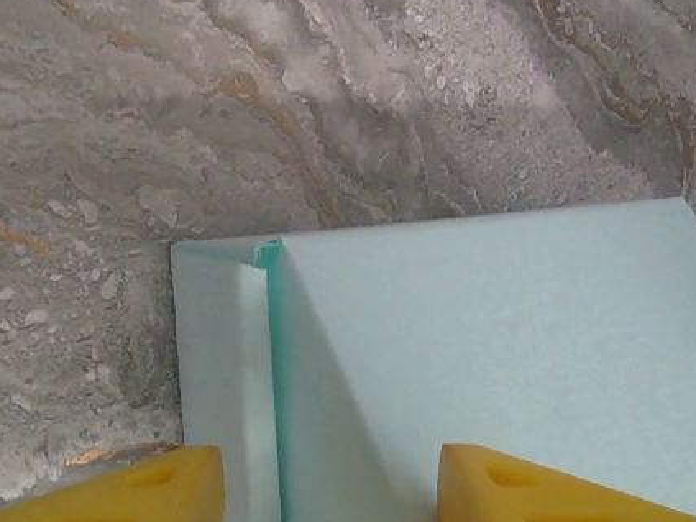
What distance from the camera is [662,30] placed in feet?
0.845

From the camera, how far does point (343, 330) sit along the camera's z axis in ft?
0.359

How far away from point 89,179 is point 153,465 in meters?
0.073

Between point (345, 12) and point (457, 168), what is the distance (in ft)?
0.190

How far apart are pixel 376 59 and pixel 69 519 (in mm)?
139

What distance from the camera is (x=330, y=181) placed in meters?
0.169

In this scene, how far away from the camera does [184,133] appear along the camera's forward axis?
0.144m

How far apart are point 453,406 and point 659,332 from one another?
2.61 inches

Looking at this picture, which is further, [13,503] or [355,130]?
[355,130]

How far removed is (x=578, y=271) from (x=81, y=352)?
4.37 inches

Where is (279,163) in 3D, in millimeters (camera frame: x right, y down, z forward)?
(-17, -24, 160)

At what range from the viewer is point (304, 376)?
0.359 ft

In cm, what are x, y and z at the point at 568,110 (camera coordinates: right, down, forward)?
(7.7, -5.3, 22.6)

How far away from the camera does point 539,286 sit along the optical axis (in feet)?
0.458

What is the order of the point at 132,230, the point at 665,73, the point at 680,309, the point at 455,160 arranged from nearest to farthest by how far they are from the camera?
1. the point at 132,230
2. the point at 680,309
3. the point at 455,160
4. the point at 665,73

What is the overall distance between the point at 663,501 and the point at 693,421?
23 mm

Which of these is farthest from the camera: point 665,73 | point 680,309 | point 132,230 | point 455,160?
point 665,73

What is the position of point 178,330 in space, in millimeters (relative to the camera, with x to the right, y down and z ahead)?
(-38, 16, 144)

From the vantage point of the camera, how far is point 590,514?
0.235 ft

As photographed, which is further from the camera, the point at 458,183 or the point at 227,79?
the point at 458,183

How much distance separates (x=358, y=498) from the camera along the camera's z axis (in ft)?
0.332

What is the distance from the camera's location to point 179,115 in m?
0.143

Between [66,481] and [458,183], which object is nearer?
[66,481]
